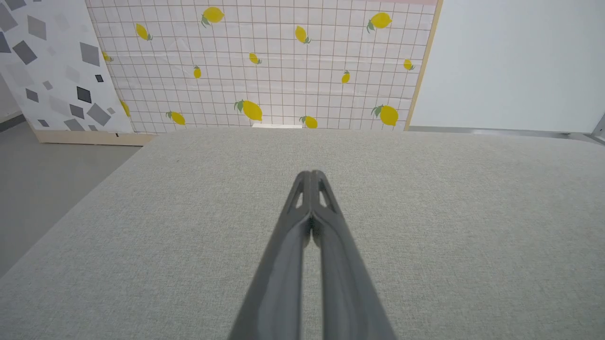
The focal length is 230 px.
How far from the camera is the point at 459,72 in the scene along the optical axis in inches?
41.82

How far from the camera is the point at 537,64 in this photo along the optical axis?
1.02 m

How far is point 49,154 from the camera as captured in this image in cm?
109.5

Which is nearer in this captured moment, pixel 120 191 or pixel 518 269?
pixel 518 269

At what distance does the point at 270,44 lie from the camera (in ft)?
2.86

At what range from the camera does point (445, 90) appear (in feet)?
3.65

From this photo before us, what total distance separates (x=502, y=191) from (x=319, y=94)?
75.3cm

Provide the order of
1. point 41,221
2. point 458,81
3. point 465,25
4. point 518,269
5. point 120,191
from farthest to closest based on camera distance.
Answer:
point 458,81
point 465,25
point 41,221
point 120,191
point 518,269

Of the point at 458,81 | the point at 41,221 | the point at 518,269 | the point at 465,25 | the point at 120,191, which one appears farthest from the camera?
the point at 458,81

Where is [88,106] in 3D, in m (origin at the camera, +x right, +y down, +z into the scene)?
(-0.970, -0.254, 1.025)

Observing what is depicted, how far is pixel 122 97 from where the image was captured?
1.00m

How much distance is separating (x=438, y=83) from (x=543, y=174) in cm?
86.2

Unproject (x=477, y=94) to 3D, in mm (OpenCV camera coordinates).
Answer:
(869, -337, 1117)

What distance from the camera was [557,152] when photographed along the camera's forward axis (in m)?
0.45

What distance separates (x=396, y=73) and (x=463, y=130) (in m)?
0.61

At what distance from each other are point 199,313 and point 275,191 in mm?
171

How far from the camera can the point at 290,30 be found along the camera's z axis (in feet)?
2.78

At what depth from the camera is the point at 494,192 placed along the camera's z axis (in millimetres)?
332

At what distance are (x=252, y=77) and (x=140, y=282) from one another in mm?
856

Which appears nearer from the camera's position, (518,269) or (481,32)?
(518,269)

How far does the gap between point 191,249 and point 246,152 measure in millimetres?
208

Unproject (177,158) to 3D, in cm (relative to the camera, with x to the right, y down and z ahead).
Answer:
(-22.3, -0.6, 41.6)

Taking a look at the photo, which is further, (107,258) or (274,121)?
(274,121)
